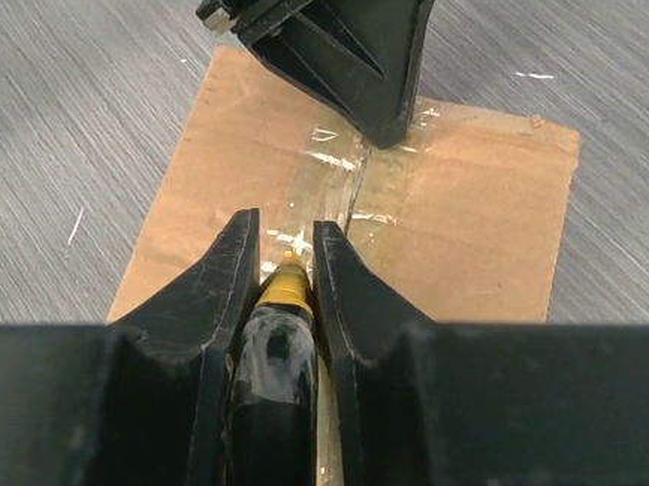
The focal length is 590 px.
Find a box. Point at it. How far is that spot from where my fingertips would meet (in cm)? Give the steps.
Where the fingertips would meet: pixel (285, 236), depth: about 14.9 cm
Box: pixel (452, 214), depth: about 22.9 cm
Ahead = object depth - fingertip depth = 22.9 - 14.9 = 8.0 cm
Right of the fingertips: about 6.4 cm
Down from the fingertips: about 0.1 cm
Total distance = sqrt(ahead^2 + right^2 + down^2) = sqrt(8.0^2 + 6.4^2 + 0.1^2) = 10.2 cm
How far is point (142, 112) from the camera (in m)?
0.377
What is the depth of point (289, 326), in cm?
9.0
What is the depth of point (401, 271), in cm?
22.6
